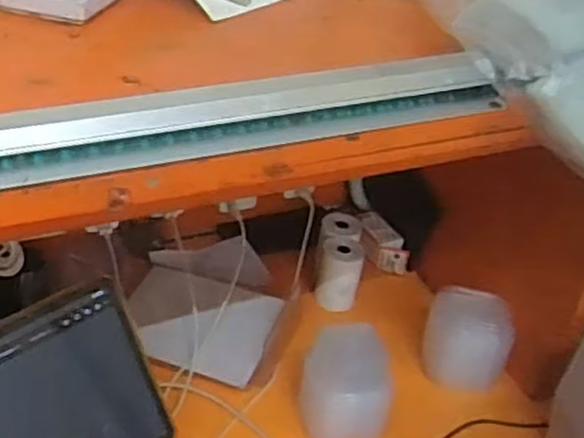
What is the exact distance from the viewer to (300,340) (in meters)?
0.892

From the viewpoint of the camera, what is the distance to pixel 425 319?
892mm

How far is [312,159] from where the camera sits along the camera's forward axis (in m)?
0.477

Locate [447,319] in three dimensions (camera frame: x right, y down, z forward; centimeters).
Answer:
(16.2, 10.8, 83.9)

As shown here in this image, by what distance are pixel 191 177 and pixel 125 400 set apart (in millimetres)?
286

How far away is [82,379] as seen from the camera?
643 mm

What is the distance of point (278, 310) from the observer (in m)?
0.850

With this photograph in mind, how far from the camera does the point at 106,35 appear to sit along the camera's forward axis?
0.583m

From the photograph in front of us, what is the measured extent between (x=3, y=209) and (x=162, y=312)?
0.623 metres

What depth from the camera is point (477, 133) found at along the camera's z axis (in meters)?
0.525

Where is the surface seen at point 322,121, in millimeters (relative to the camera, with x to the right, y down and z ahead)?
(17, -64, 493)

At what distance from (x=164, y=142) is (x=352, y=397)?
0.384m

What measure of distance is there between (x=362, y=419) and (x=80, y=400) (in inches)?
10.70

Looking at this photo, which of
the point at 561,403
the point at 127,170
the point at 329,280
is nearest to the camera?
the point at 127,170

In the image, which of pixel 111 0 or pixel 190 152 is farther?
pixel 111 0

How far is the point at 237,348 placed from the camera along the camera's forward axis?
807 millimetres

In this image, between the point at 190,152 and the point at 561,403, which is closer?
the point at 190,152

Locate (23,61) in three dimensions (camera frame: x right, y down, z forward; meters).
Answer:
(-0.203, -0.119, 0.533)

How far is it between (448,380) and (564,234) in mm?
195

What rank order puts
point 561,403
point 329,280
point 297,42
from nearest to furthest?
1. point 297,42
2. point 561,403
3. point 329,280

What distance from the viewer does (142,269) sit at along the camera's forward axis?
0.919 m

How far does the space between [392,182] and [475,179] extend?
14.0cm

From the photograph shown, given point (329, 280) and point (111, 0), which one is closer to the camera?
point (111, 0)
